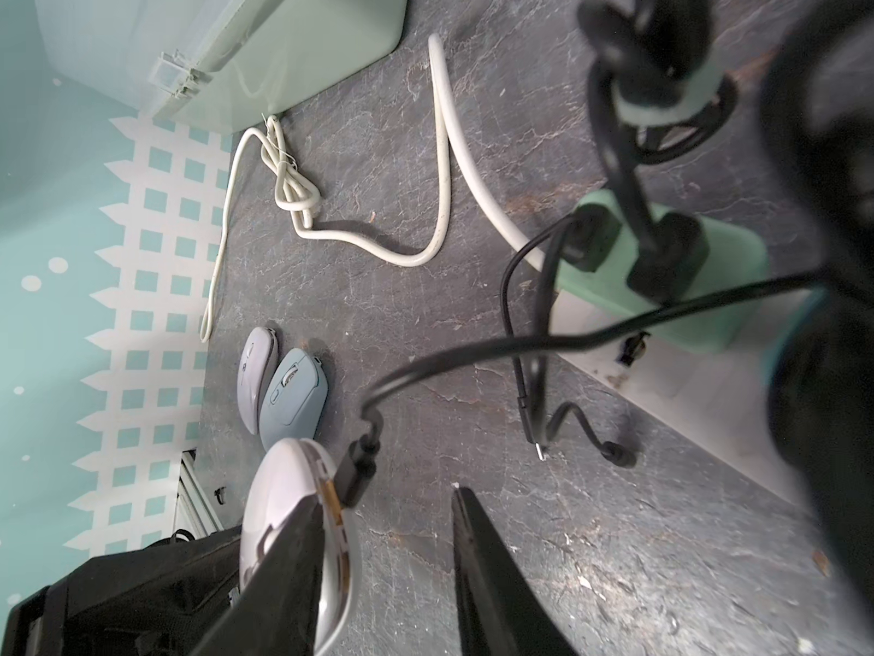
If the light blue mouse at (296,394) were in the middle of the frame, which direction, right or left, would the camera turn to put the white power strip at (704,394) there instead?
Right
Suppose the white power strip is pushed on its right side, camera view. Does it slide toward the white wireless mouse at (259,353)?
Yes
If I pad the canvas so the light blue mouse at (296,394) ends up centred, which side needs the extra padding, left or right?
Left
If a wipe transition reveals the image starting from the right edge, is the gripper revealed before or after the white wireless mouse at (259,353)?
Before
